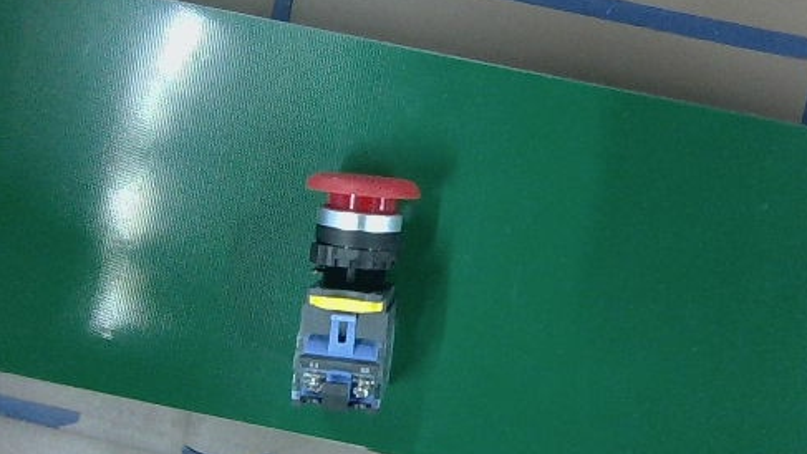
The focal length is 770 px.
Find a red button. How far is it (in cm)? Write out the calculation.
Position in the image: (355, 294)
Edge pixels: (343, 409), (365, 174)
Apparent span = √((365 - 343)² + (409 - 174)²) = 236 px
Physical span ≈ 8.3 cm
Distance = focal length · physical span / apparent span = 770 · 8.3 / 236 = 27.1 cm
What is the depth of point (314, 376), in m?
0.27
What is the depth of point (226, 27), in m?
0.28
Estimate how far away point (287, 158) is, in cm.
28.7
